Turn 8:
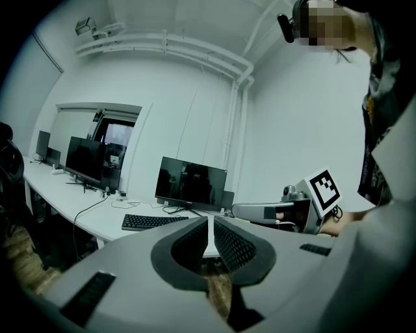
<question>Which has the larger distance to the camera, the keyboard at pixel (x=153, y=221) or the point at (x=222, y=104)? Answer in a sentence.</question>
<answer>Between the keyboard at pixel (x=153, y=221) and the point at (x=222, y=104), the object deeper in the scene is the point at (x=222, y=104).</answer>
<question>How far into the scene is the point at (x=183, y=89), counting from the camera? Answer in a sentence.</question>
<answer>The distance from the camera to the point at (x=183, y=89) is 1124 millimetres.</answer>
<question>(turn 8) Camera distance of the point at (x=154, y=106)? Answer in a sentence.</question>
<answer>The depth of the point at (x=154, y=106) is 1004 millimetres.</answer>
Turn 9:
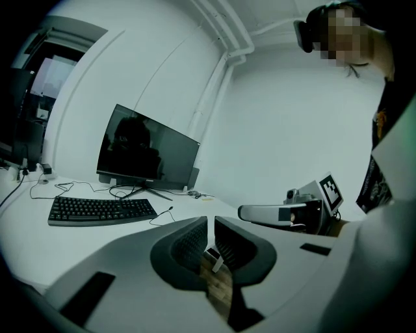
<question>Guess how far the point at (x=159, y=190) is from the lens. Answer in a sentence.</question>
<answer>The camera sees the point at (x=159, y=190) at a depth of 723 millimetres.</answer>
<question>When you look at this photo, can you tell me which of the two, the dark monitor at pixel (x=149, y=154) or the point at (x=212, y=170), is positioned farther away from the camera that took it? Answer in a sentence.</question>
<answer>From the camera's viewpoint, the farther of the dark monitor at pixel (x=149, y=154) and the point at (x=212, y=170) is the point at (x=212, y=170).</answer>
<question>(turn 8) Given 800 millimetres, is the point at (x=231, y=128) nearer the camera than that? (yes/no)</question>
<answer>No</answer>
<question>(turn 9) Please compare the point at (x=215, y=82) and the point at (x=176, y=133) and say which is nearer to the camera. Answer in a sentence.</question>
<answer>Of the point at (x=215, y=82) and the point at (x=176, y=133), nearest the camera position is the point at (x=176, y=133).</answer>
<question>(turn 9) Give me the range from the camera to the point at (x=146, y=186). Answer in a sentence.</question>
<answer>The image puts the point at (x=146, y=186) at a depth of 636 millimetres.</answer>
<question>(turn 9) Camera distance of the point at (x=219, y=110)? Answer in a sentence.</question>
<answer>The range from the camera to the point at (x=219, y=110) is 1124 millimetres.</answer>
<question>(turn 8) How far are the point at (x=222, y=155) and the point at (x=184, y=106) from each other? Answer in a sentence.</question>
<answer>Going straight from the point at (x=222, y=155) to the point at (x=184, y=106) covers 802 millimetres.</answer>
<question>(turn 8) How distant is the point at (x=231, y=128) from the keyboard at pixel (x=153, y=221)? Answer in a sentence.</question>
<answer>The 3D distance between the keyboard at pixel (x=153, y=221) and the point at (x=231, y=128) comes to 1263 millimetres.</answer>
